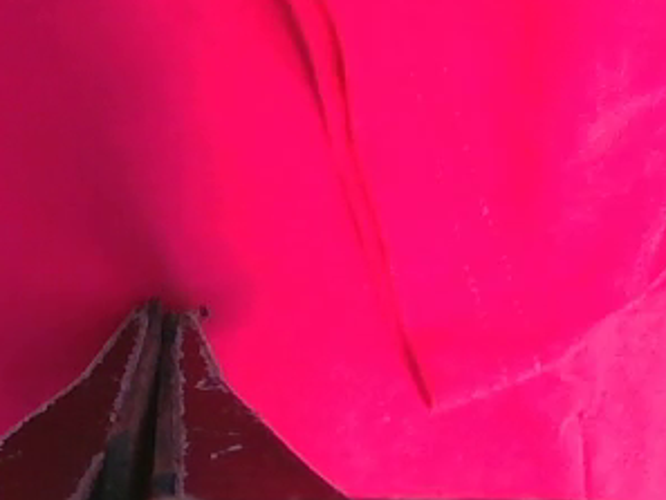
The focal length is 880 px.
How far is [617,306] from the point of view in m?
0.199

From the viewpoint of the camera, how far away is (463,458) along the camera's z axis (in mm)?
203

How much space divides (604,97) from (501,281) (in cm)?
4.0

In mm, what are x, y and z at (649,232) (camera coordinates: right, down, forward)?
(65, -4, 193)

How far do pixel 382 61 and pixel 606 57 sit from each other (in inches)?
1.80

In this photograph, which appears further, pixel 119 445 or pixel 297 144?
pixel 297 144

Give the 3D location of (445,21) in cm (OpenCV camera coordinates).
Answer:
(1.9, -4.0, 15.5)

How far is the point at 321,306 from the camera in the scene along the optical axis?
166 millimetres

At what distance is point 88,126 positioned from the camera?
0.129 metres

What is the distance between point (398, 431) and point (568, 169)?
0.063 meters

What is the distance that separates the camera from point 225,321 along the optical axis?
6.11 inches

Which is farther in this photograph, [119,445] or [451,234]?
[451,234]

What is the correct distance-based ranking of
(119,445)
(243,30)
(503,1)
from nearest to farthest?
(119,445) → (243,30) → (503,1)

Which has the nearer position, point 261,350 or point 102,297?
point 102,297

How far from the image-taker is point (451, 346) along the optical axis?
184mm

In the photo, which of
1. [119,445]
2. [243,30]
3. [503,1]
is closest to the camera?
[119,445]

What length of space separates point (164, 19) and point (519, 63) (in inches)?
2.68

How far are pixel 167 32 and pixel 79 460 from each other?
0.237 ft

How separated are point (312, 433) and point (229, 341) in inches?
1.22

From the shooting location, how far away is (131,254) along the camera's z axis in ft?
0.462

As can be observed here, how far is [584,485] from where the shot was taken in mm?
229

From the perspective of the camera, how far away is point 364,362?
177 millimetres

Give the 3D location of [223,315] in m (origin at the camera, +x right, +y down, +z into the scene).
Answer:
(-0.020, 0.011, 0.155)
